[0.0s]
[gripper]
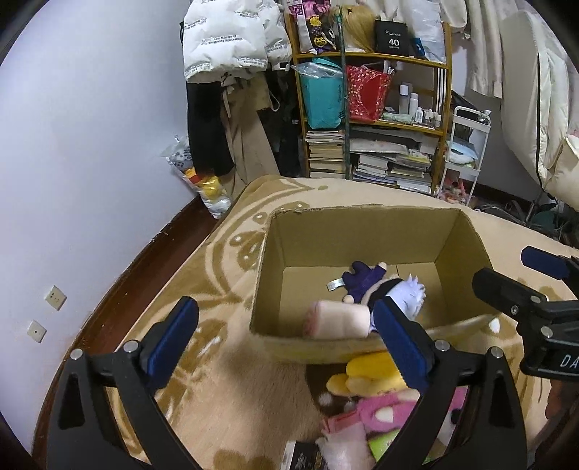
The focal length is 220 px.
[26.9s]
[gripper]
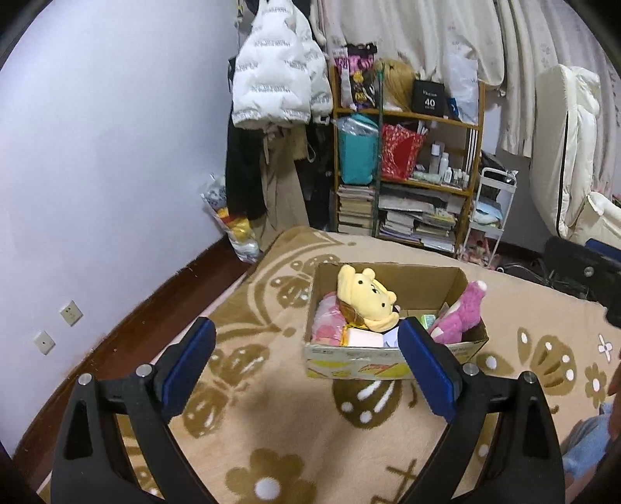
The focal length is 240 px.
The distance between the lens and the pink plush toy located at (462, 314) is 0.247 metres.
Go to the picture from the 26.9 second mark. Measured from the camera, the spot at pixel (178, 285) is 1.119 metres away.
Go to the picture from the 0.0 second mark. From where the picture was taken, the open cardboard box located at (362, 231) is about 0.261 metres away.
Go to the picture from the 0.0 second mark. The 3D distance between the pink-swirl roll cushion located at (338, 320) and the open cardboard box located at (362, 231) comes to 0.119 metres.
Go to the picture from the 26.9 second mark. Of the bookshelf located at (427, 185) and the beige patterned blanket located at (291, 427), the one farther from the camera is the bookshelf.
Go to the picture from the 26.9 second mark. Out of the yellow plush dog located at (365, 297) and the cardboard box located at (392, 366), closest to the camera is the cardboard box.
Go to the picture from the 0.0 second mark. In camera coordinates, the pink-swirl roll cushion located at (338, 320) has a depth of 0.186 metres.
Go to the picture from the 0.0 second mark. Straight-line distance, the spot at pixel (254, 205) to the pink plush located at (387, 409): 0.457 metres.
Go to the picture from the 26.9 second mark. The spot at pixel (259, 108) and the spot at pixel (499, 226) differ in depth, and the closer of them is the spot at pixel (259, 108).
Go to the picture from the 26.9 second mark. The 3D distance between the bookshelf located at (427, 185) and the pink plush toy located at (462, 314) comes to 0.920 metres.
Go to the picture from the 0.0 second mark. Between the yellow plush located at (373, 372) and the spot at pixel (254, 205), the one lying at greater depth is the spot at pixel (254, 205).
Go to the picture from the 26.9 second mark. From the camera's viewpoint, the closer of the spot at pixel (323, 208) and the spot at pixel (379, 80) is the spot at pixel (379, 80).
